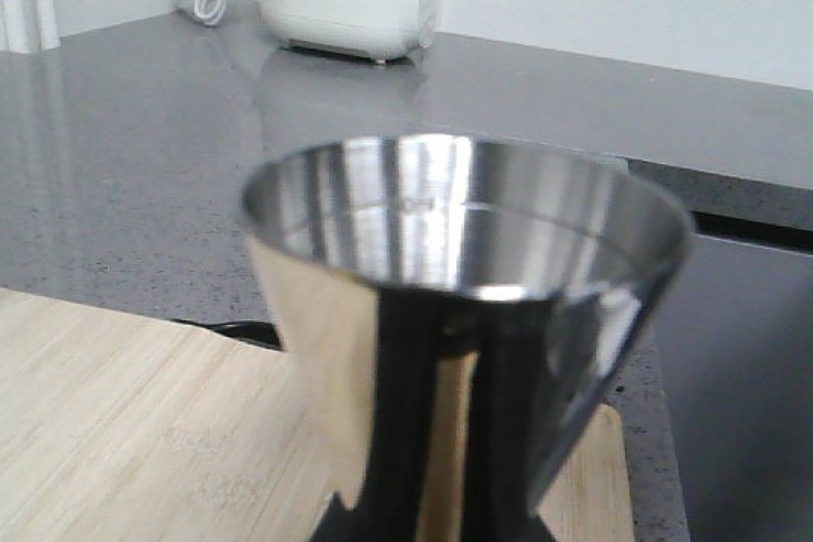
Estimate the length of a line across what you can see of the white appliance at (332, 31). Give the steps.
True span ~ 20.4 cm
Edge pixels: (272, 31), (433, 31)
Span in pixels = 433 - 272 = 161 px
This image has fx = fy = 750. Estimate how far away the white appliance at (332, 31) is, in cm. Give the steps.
Depth = focal length * true span / span in pixels = 750 * 20.4 / 161 = 95.0 cm
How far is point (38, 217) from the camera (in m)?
0.438
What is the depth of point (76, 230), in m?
0.430
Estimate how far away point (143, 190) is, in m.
0.494
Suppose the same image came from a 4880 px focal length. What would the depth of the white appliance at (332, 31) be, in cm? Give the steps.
Depth = focal length * true span / span in pixels = 4880 * 20.4 / 161 = 618.3 cm
